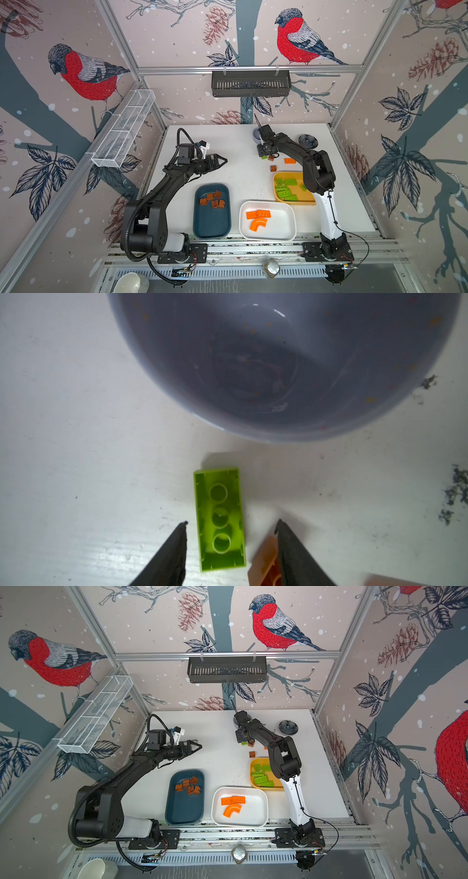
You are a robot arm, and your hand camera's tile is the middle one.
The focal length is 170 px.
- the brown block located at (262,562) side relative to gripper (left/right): right
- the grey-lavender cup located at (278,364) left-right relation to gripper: right
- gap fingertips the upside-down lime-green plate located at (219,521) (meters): 0.024
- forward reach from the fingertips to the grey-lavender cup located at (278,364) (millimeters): 68
